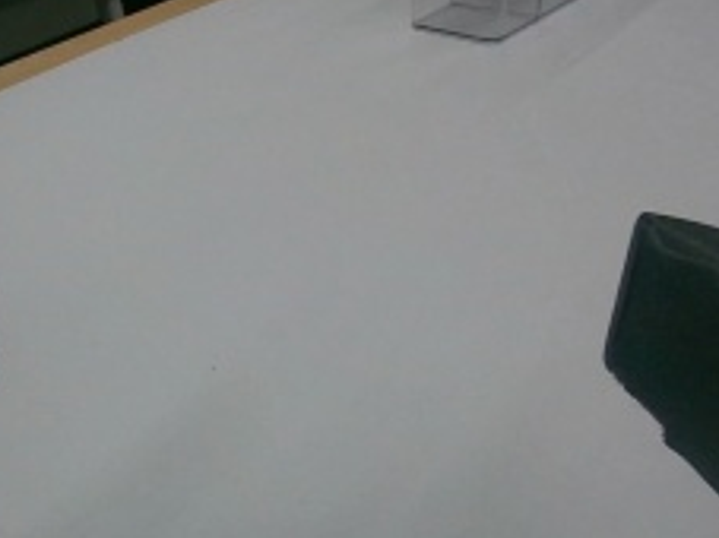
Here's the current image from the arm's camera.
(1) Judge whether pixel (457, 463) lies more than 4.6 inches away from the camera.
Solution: Yes.
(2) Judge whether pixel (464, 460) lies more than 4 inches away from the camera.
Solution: Yes.
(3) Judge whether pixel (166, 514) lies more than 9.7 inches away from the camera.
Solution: No.
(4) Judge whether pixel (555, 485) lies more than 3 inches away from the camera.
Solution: Yes.
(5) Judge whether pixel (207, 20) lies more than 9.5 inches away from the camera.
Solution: Yes.
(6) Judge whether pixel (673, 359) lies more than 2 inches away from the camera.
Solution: Yes.
